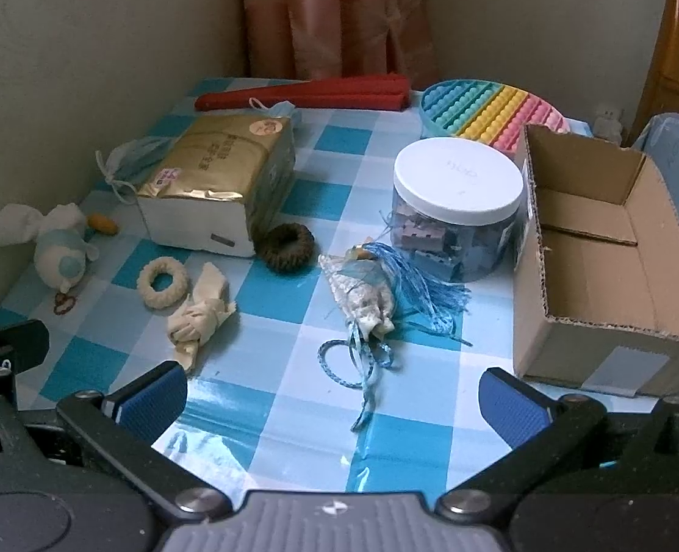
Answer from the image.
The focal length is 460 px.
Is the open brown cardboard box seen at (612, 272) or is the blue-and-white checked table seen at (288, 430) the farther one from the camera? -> The open brown cardboard box.
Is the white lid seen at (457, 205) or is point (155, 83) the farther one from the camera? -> Point (155, 83).
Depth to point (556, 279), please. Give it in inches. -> 12.9 inches.
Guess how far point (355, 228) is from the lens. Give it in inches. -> 14.7 inches.
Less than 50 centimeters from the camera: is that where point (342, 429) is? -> Yes.
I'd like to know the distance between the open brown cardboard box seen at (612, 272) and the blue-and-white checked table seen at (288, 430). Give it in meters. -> 0.282 meters.
